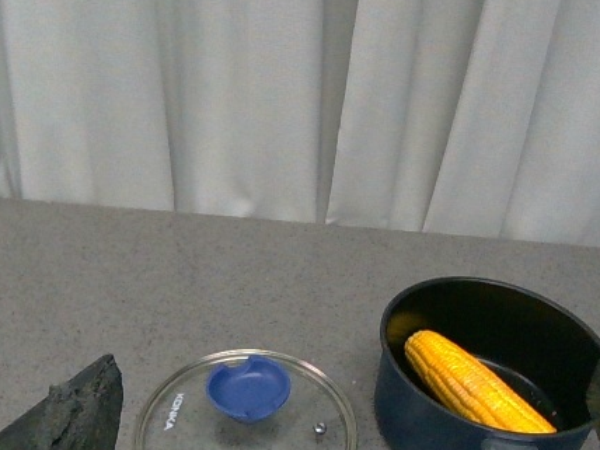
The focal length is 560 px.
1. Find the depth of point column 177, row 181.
715 millimetres
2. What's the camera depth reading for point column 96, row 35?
625 millimetres
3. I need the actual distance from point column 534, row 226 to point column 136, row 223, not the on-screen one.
501 millimetres
